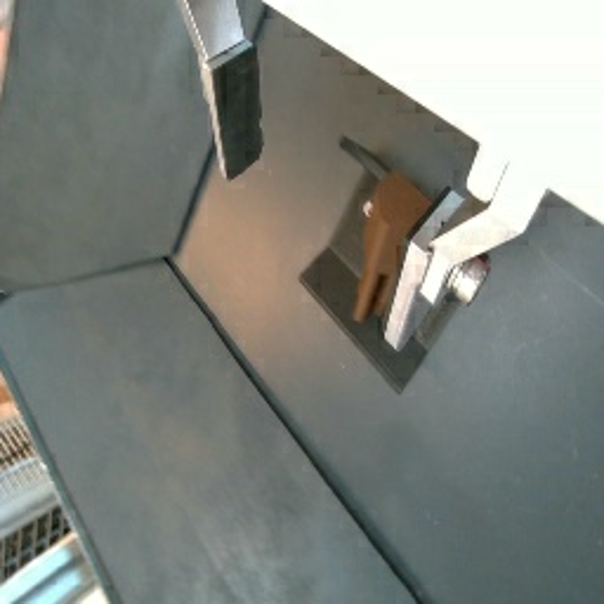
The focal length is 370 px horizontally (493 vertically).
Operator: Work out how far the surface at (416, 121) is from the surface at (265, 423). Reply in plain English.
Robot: approx 27 cm
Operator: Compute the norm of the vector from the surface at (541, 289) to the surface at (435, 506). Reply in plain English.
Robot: ~17 cm
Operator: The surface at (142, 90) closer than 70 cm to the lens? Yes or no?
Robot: yes
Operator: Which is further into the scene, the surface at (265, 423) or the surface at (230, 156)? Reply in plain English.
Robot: Probably the surface at (265, 423).
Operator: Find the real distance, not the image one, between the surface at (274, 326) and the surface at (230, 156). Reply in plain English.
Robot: Somewhere around 26 cm.
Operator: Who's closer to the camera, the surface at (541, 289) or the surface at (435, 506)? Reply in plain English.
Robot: The surface at (541, 289) is closer to the camera.
